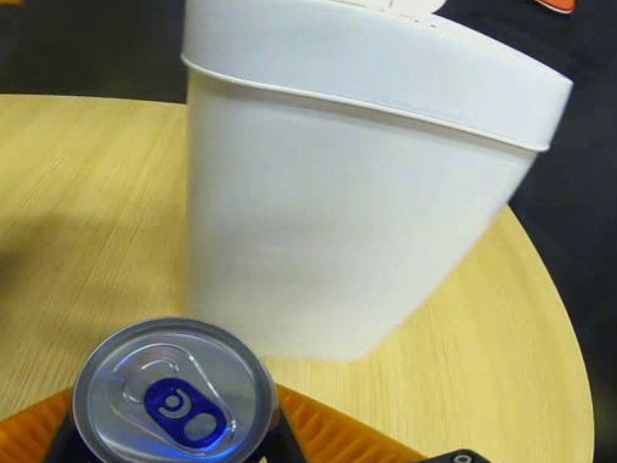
- What is the distance between the camera and pixel (282, 158)? A rough figure will do. Reply in plain English.
- Pixel (282, 158) lies at roughly 0.17 metres from the camera.
- Find the real distance, not the image one, between pixel (225, 434) and pixel (378, 91). A rough figure will do. Reply in plain English.
- The straight-line distance between pixel (225, 434) and pixel (378, 91) is 0.15 metres.
- From this vantage point, how far off is pixel (392, 435)? A rough figure will do. Reply in plain English.
- Pixel (392, 435) sits 0.26 metres from the camera.
- Please report the distance between the lens and pixel (378, 91). A rough figure will do. Reply in plain English.
- From the look of it, pixel (378, 91) is 0.15 metres from the camera.
- how far between pixel (282, 158) and pixel (67, 310)
A rough figure will do. Reply in plain English.
- The distance of pixel (282, 158) from pixel (67, 310) is about 0.23 metres.
- which one closer to camera, pixel (67, 310) or pixel (225, 434)? Reply in plain English.
- Comparing how far pixel (67, 310) and pixel (225, 434) are from the camera, the nearer is pixel (225, 434).
- I want to know how far pixel (392, 435) is from pixel (383, 298). A rough figure will do. Reply in plain English.
- A string stretched from pixel (392, 435) to pixel (383, 298) would measure 0.13 metres.
